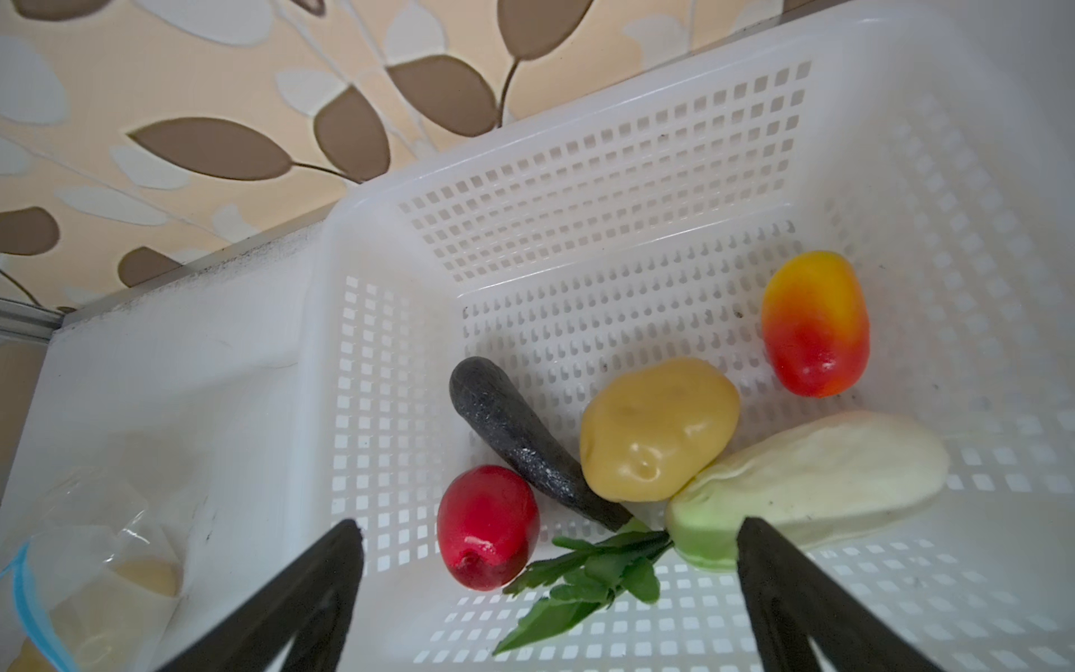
1. which one is more distant the red-yellow fruit or the white basket
the white basket
2. Could you check which is nearer to the camera, the radish or the eggplant?
the radish
3. real length of the red-yellow fruit? Roughly is fine.
~7 cm
